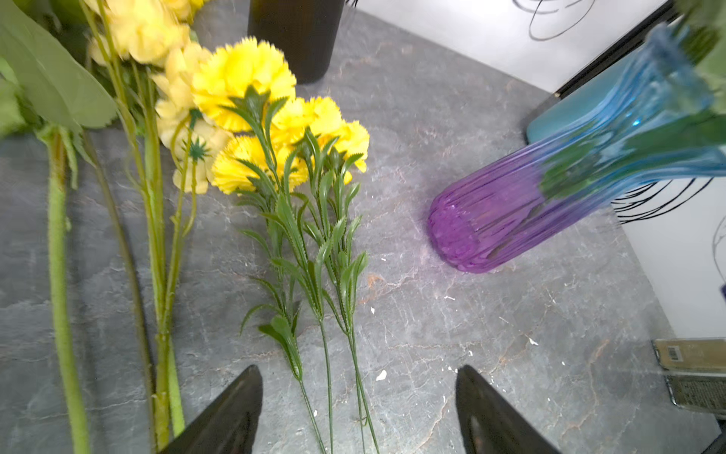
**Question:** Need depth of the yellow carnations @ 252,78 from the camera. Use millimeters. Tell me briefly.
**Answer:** I'd estimate 167 mm.

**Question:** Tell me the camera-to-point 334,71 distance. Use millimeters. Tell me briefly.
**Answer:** 350 mm.

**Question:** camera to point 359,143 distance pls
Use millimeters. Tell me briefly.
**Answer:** Close to 253 mm.

